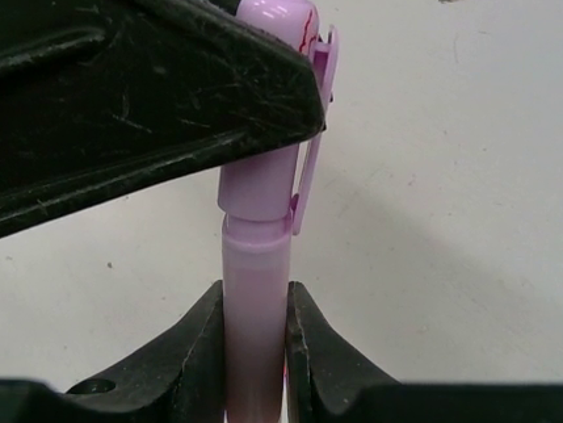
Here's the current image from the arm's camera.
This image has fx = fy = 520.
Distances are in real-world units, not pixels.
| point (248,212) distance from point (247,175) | 0.3 inches |
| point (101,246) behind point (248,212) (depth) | 14.9 inches |
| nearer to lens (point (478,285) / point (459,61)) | point (478,285) |
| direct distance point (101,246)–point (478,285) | 12.9 inches |
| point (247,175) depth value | 3.8 inches |
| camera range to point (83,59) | 3.1 inches |
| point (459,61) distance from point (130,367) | 18.8 inches |
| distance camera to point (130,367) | 3.3 inches |
